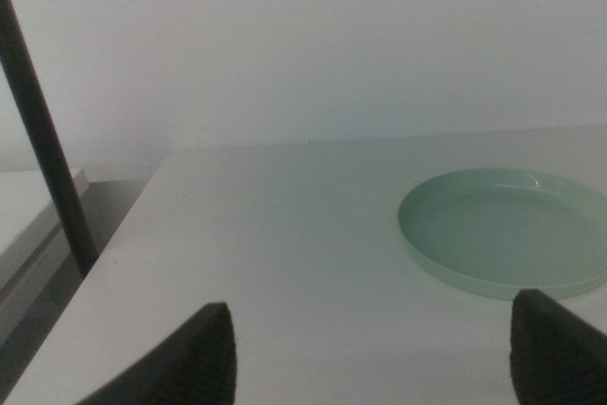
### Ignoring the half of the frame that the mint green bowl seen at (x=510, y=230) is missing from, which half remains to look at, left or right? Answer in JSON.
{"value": "right"}

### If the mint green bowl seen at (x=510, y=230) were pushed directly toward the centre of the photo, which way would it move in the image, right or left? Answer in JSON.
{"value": "left"}

